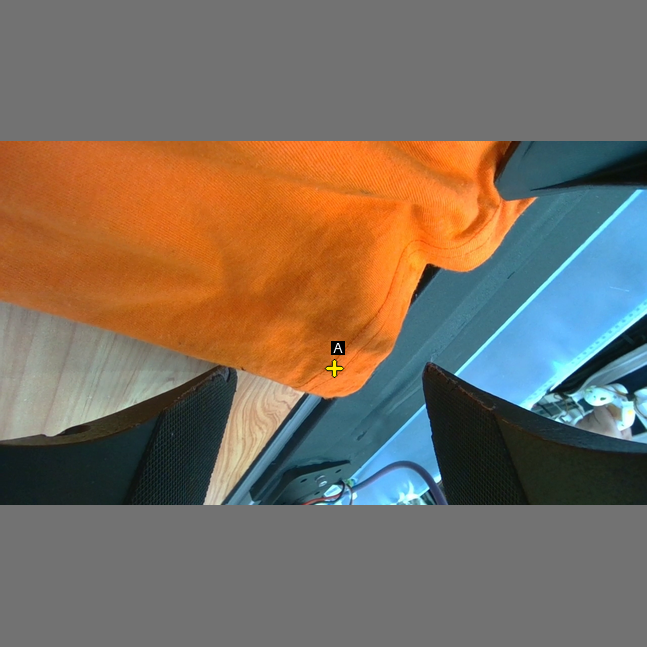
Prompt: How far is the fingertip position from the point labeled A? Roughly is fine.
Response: 9 millimetres

